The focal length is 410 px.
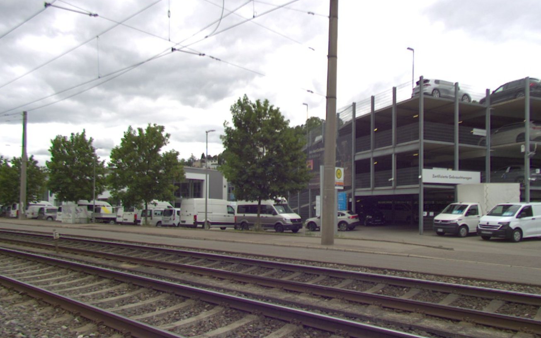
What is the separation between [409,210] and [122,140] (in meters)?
25.7

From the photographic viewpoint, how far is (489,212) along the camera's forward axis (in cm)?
2195

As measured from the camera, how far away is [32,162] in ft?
161

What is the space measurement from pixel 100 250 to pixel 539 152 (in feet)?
96.3

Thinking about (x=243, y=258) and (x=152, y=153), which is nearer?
(x=243, y=258)

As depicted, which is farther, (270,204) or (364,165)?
(364,165)

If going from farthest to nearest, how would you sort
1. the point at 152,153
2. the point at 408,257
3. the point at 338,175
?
the point at 152,153 > the point at 338,175 > the point at 408,257

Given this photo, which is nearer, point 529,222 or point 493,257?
point 493,257

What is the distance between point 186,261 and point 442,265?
6843mm

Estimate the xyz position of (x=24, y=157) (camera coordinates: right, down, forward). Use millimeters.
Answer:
(-25647, -1094, 43837)

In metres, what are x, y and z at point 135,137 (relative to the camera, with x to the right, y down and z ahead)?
(-10.07, -2.22, 31.39)

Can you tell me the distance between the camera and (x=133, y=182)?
30829 millimetres

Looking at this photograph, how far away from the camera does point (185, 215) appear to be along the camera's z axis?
32.4 m

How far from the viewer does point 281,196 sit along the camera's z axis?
2536 centimetres

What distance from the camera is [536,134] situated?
2626 cm

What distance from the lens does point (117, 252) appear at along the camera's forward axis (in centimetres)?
1283

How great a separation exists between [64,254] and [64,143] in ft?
105

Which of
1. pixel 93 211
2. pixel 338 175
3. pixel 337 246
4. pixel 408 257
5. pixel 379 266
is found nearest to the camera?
pixel 379 266

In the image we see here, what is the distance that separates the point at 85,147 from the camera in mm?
40397

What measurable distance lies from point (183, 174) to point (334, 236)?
19019 mm

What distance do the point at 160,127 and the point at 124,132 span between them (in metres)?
2.69

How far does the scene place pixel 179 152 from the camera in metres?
33.2

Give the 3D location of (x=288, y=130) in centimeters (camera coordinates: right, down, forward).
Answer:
(103, -204, 2325)
